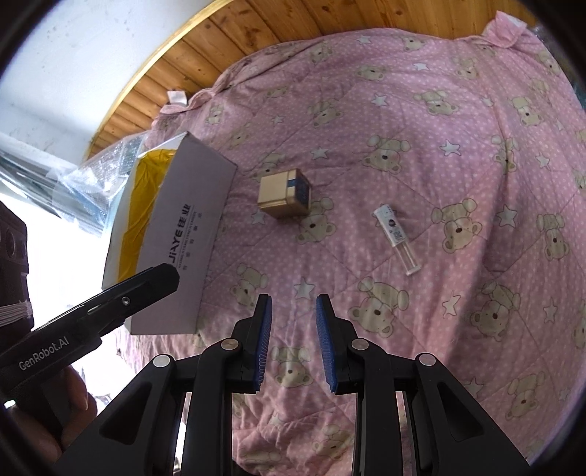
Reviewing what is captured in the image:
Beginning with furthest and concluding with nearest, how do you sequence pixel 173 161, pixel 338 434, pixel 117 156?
pixel 117 156 > pixel 173 161 > pixel 338 434

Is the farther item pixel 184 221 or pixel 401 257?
pixel 184 221

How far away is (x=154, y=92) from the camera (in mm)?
483

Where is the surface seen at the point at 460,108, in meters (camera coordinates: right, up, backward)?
(0.239, 0.188, -0.205)

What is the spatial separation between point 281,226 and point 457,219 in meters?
0.22

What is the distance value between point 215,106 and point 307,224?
1.343 feet

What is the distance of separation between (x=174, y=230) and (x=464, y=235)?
36.8 cm

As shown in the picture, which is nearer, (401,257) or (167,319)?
(401,257)

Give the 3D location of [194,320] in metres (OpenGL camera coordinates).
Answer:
(-0.161, -0.132, -0.342)

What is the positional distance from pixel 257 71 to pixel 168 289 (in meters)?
0.50

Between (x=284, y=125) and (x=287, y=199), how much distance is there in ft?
0.57

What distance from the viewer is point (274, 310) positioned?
0.919 feet

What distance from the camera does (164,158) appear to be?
1.245ft

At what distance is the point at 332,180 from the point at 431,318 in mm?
204

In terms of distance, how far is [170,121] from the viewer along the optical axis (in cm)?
56.2

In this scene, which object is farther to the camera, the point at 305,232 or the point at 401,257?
the point at 305,232

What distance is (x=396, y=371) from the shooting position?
64mm

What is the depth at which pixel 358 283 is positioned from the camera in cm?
23.8

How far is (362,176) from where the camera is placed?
0.26 meters

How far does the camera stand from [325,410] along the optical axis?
0.21 metres

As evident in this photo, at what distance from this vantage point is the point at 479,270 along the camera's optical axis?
17.2 cm

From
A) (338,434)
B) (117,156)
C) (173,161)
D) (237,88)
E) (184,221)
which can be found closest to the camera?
(338,434)

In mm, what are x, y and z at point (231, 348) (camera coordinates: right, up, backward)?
(-22, -40, -76)
